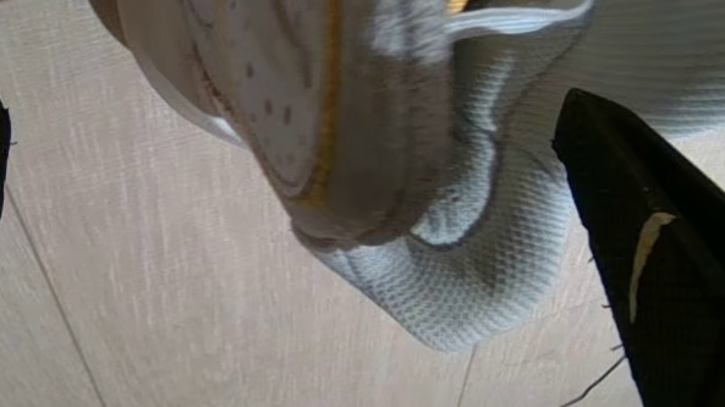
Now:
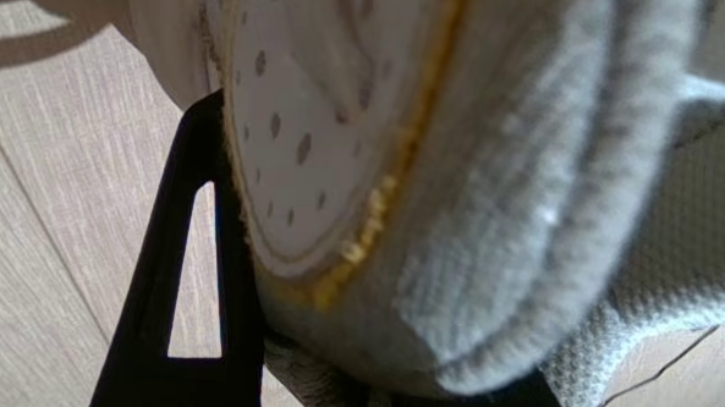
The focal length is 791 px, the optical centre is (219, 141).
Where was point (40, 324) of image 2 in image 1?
[27, 288]
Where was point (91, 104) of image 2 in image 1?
[88, 79]
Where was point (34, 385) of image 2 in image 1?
[17, 351]
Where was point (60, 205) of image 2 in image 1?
[54, 173]
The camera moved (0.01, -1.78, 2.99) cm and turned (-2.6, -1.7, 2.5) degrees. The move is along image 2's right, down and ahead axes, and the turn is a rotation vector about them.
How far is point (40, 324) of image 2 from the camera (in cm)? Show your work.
In image 1: (27, 288)
Lens distortion: small
Without the rotation = (27, 288) rotated by (2.6, 1.7, -2.5) degrees = (59, 258)
Shift in y = 258 − 324 = -66 px
Pixels from centre = 258 − 141 = 117 px
Depth = (focal length × move down − pixels from centre × move ahead) ÷ shift = (791 × (-1.78) − 117 × 2.99) ÷ (-66) = (-1407.98 − 349.83) ÷ (-66) = -1757.81 ÷ (-66) = 26.6 cm
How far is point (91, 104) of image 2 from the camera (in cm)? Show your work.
In image 1: (88, 79)
Lens distortion: small
Without the rotation = (88, 79) rotated by (2.6, 1.7, -2.5) degrees = (108, 48)
Shift in y = 48 − 104 = -56 px
Pixels from centre = 48 − 141 = -93 px
Depth = (focal length × move down − pixels from centre × move ahead) ÷ shift = (791 × (-1.78) − (-93) × 2.99) ÷ (-56) = (-1407.98 − (-278.07)) ÷ (-56) = -1129.91 ÷ (-56) = 20.2 cm
